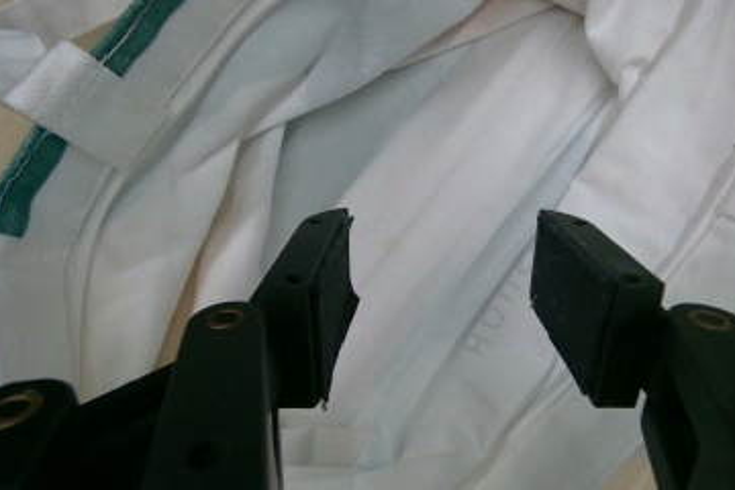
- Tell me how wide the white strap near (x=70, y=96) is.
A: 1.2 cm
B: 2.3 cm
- B: 2.3 cm
